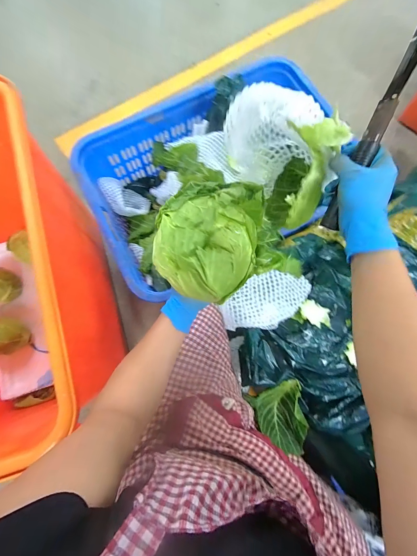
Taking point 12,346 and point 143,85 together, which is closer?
point 12,346

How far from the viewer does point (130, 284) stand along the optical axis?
653mm

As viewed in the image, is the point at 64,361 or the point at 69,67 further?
the point at 69,67

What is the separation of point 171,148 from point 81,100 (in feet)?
2.568

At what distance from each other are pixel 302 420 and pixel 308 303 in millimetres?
270

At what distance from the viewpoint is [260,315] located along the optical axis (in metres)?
0.563

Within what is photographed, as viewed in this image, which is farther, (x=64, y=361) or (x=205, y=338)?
(x=205, y=338)

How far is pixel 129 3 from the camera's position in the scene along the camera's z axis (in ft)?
4.802

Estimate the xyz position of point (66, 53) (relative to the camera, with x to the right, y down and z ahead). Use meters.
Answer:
(-0.736, -1.161, 1.309)

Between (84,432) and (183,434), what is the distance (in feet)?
0.653

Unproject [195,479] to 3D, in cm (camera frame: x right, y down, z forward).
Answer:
(-1.2, 18.8, 23.6)

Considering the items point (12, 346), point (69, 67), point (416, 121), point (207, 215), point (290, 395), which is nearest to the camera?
point (207, 215)

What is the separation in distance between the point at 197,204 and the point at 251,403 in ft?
1.669

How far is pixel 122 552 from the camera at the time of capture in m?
0.161

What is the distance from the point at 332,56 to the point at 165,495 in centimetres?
182.5

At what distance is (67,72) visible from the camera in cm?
130.2

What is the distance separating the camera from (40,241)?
470 mm

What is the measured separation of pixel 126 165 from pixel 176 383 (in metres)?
0.765

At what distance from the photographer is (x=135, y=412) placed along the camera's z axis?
0.328 meters

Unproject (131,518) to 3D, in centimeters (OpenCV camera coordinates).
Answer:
(-5.5, 17.3, 18.1)

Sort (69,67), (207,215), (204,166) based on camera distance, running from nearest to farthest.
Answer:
1. (207,215)
2. (204,166)
3. (69,67)

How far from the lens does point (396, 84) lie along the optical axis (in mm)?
297

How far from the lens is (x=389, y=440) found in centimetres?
23.2
